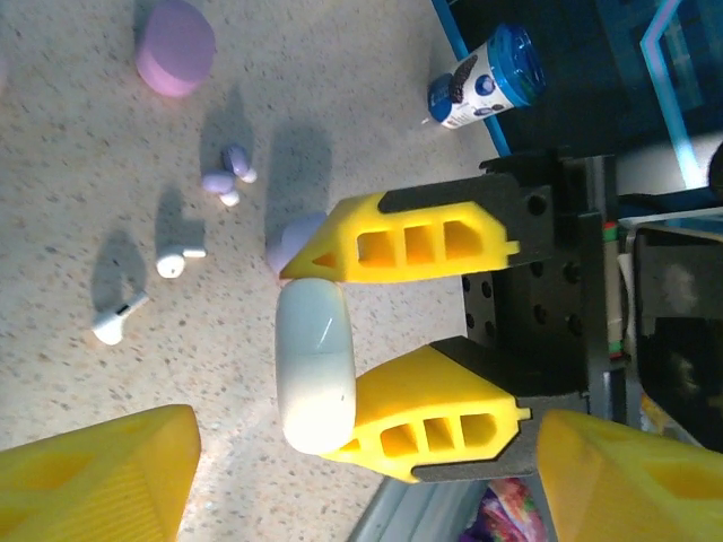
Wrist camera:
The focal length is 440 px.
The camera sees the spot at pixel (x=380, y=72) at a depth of 464 millimetres.
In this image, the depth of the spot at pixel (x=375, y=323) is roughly 370 millimetres.
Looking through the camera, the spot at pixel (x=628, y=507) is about 67 millimetres away.
